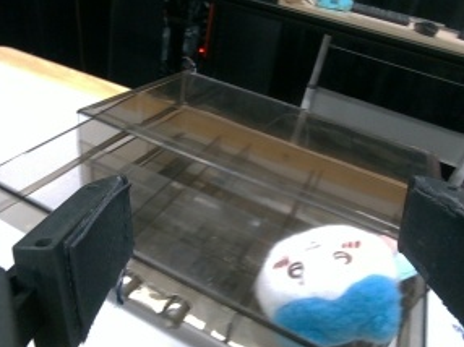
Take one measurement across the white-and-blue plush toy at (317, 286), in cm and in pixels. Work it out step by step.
True span: about 5.9 cm
Edge pixels: (257, 290), (396, 281)
Span in pixels = sqrt((396 - 257)^2 + (290 - 281)^2) = 139 px
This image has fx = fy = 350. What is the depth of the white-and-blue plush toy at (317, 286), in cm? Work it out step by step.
Depth = focal length * true span / span in pixels = 350 * 5.9 / 139 = 14.9 cm
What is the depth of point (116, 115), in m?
0.246
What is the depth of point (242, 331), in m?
0.144
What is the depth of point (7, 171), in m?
0.188
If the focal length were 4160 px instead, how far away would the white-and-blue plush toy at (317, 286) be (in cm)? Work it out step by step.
Depth = focal length * true span / span in pixels = 4160 * 5.9 / 139 = 176.6 cm
